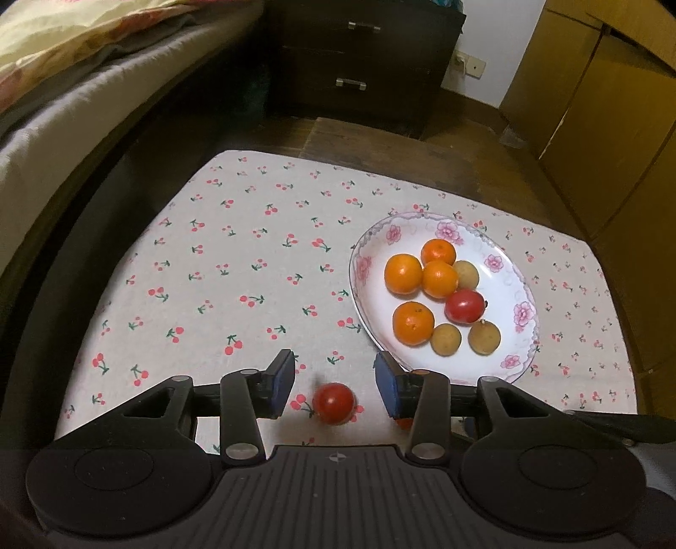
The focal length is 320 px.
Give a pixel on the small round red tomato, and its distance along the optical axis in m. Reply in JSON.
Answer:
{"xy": [333, 402], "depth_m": 0.201}

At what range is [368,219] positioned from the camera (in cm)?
34.1

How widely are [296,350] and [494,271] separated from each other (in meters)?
0.218

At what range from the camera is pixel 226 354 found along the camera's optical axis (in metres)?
0.225

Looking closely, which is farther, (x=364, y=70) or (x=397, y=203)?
(x=364, y=70)

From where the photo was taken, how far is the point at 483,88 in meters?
1.137

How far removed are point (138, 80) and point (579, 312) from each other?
0.598m

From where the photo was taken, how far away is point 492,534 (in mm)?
36

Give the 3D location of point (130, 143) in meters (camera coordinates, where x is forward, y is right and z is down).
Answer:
(0.268, -0.229, -0.157)

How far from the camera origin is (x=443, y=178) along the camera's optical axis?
442 millimetres

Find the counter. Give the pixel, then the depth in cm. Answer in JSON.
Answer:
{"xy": [237, 270], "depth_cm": 27.0}

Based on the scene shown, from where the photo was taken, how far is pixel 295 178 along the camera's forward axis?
359 mm

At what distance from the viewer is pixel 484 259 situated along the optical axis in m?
0.311

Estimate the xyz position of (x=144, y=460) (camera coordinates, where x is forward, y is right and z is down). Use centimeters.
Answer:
(5.1, -4.2, 3.8)

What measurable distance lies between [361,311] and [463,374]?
10.4 cm

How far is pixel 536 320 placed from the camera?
257mm

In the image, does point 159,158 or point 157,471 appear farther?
point 159,158

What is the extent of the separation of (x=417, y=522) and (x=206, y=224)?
1.008 feet

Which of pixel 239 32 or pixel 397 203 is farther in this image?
pixel 239 32
